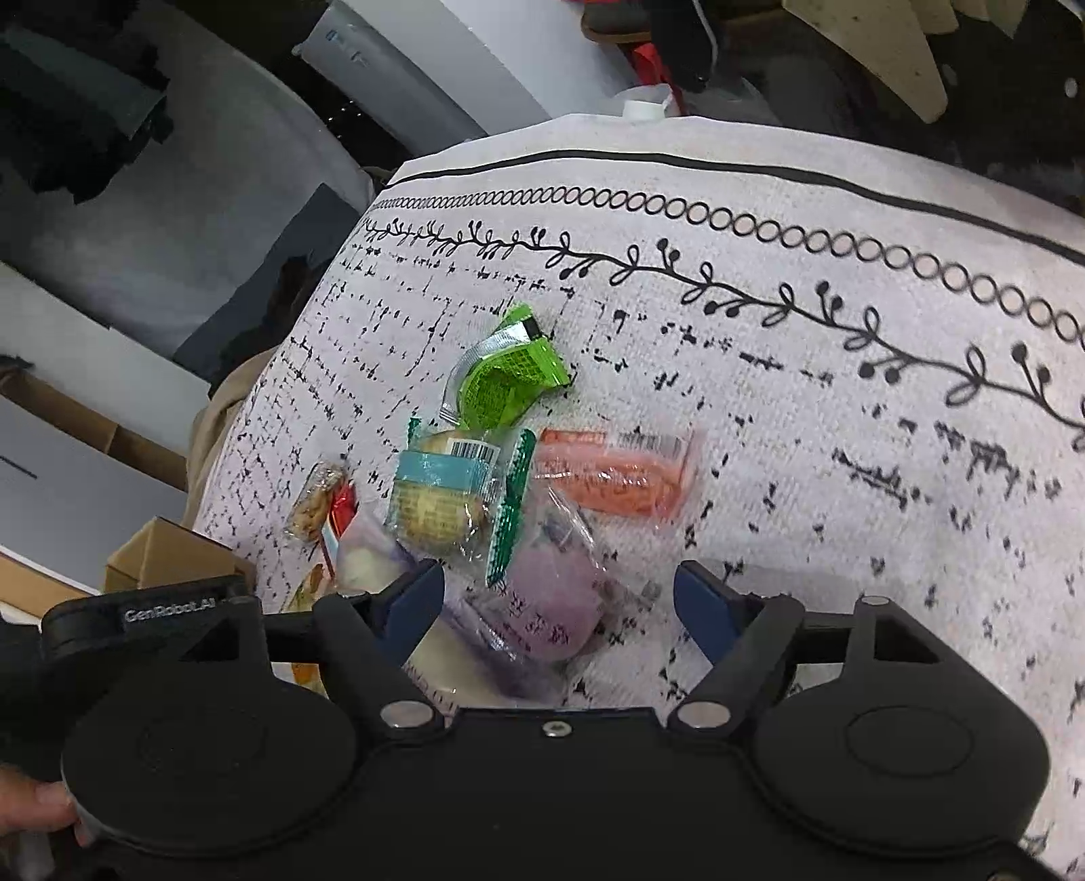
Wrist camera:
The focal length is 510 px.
**Question:** Suppose the picture is mirrored left-to-right. Is the orange packet at column 618, row 475 then to the right or left of the blue-banded cookie?
(a) left (b) right
**Answer:** (a) left

**Question:** Measuring distance in pixels from the image's bottom edge, which of the purple snack packet at column 550, row 604 or the green packet at column 509, row 380 is closer?
(a) the purple snack packet (b) the green packet
**Answer:** (a) the purple snack packet

